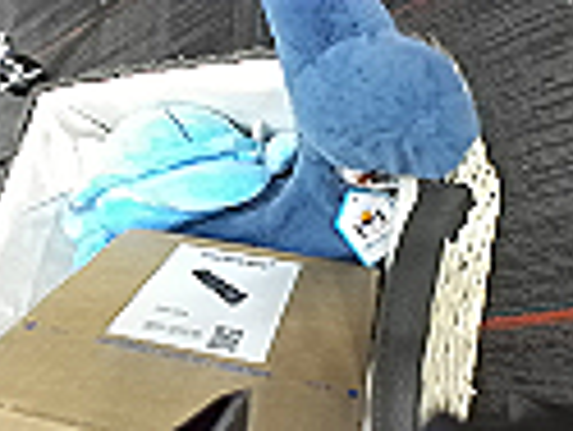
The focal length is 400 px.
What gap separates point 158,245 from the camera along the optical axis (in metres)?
0.260

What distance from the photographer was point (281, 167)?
0.290m

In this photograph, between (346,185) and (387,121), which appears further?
(346,185)

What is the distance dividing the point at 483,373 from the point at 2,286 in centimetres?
40.5

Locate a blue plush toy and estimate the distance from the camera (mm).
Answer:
(364, 103), 133 mm

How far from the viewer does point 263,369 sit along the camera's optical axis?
0.568ft

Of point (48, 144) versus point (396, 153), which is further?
point (48, 144)

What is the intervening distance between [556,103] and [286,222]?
0.792ft

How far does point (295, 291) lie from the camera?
0.218 metres

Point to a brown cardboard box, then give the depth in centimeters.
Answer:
(194, 332), 19.3 centimeters

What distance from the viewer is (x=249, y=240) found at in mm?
272

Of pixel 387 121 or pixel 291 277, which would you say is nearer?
pixel 387 121

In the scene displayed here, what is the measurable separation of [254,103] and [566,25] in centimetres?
27.0

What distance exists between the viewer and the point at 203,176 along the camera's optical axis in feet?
0.815

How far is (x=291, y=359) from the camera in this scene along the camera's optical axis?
17.7 cm

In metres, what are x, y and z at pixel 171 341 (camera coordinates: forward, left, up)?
(0.189, 0.053, -0.058)

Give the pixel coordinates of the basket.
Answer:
[460, 300]

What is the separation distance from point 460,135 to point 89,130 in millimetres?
377

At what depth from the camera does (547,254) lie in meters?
0.278

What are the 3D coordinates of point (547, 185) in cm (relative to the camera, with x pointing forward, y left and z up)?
(29.2, -19.9, 2.3)
